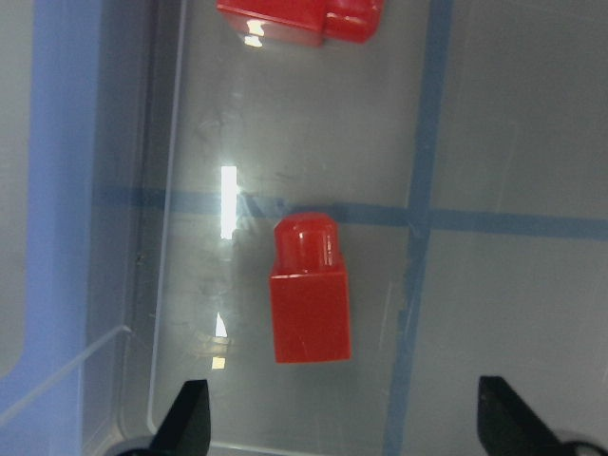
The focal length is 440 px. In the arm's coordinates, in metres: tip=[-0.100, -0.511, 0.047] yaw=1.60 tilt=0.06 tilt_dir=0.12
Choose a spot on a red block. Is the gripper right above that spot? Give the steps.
Red block: at (312, 294)
Going straight down, the gripper lands at: (332, 333)
Offset right in the picture ≈ -0.009 m
Offset up in the picture ≈ 0.031 m
Picture right, in the arm's axes = (cos(yaw), sin(yaw)) = (cos(1.60), sin(1.60)) = (-0.029, 1.000)
Picture up, in the arm's axes = (-sin(yaw), cos(yaw)) = (-1.000, -0.029)
Move = offset right * picture right + offset up * picture up = -0.009 * (-0.029, 1.000) + 0.031 * (-1.000, -0.029) = (-0.031, -0.010) m
New position = tip + move = (-0.100, -0.511) + (-0.031, -0.010) = (-0.131, -0.521) m
Distance to move = sqrt((-0.031)^2 + (-0.010)^2) = 0.033 m
Lined up (within 0.02 m)? 0.033 >= 0.02, so no
